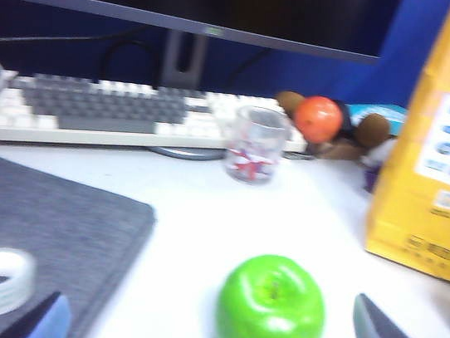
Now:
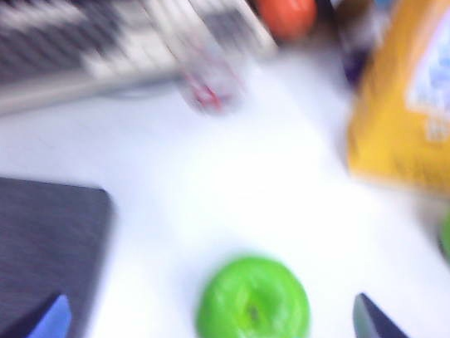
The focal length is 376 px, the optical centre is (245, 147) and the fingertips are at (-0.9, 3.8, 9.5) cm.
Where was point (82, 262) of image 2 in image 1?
[121, 244]
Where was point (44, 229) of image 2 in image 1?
[96, 216]
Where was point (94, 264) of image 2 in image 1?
[130, 248]
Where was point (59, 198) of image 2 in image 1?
[113, 198]
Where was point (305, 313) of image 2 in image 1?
[320, 303]
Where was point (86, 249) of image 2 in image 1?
[126, 236]
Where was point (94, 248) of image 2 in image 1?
[133, 237]
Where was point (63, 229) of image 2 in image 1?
[112, 219]
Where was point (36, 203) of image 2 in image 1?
[94, 198]
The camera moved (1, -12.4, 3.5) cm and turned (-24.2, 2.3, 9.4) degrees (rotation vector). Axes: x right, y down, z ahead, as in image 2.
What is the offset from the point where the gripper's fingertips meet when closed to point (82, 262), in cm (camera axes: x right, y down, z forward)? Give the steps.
In image 1: (121, 244)
Lens distortion: small
With the camera's turn undone = (121, 244) rotated by (24.2, -2.3, -9.4) degrees = (112, 103)
Parallax in y = 103 - 262 = -159 px
Pixels from centre = 103 - 147 = -44 px
Depth = (focal length × move down - pixels from centre × move ahead) / parallax = (376 × (-12.4) - (-44) × 3.5) / (-159) = (-4662.4 - (-154)) / (-159) = -4508.4 / (-159) = 28.4 cm
Right of the camera = (x - centre x) × depth / focal length = (82 - 245) × 28.4 / 376 = -12.3 cm
Down from the camera = (y - centre y) × depth / focal length = (262 - 147) × 28.4 / 376 = 8.7 cm
Offset = (right, down, depth) - fingertips = (-12.3, 8.7, 28.4) - (-0.9, 3.8, 9.5) = (-11.4, 4.9, 18.9) cm
Between the fingers? no
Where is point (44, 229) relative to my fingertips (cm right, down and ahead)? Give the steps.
In image 1: (96, 216)
Lens distortion: small
With the camera's turn undone = (96, 216) rotated by (24.2, -2.3, -9.4) degrees = (79, 81)
Parallax in y = 81 - 229 = -148 px
Pixels from centre = 81 - 147 = -66 px
Depth = (focal length × move down - pixels from centre × move ahead) / parallax = (376 × (-12.4) - (-66) × 3.5) / (-148) = (-4662.4 - (-231)) / (-148) = -4431.4 / (-148) = 29.9 cm
Right of the camera = (x - centre x) × depth / focal length = (44 - 245) × 29.9 / 376 = -16.0 cm
Down from the camera = (y - centre y) × depth / focal length = (229 - 147) × 29.9 / 376 = 6.5 cm
Offset = (right, down, depth) - fingertips = (-16.0, 6.5, 29.9) - (-0.9, 3.8, 9.5) = (-15.1, 2.7, 20.4) cm
Between the fingers? no
